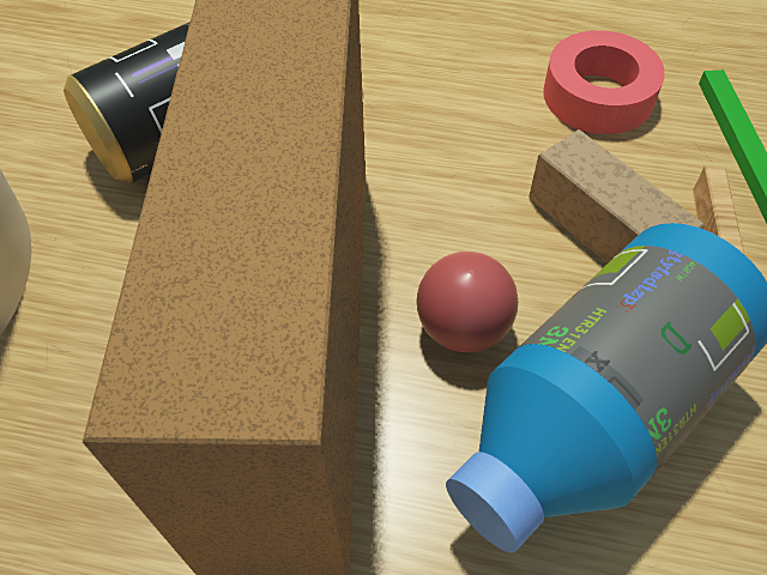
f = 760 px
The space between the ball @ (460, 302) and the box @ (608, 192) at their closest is 5 cm.
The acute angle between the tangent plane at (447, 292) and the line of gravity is 55°.
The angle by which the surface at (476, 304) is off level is 37°.
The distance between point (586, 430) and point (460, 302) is 7 cm.
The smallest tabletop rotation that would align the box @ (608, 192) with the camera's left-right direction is 52°.
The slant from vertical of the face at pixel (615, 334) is 82°.
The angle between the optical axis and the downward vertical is 34°.
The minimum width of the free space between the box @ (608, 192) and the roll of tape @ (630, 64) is 3 cm.
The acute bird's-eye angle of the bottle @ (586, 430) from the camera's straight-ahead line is 47°.
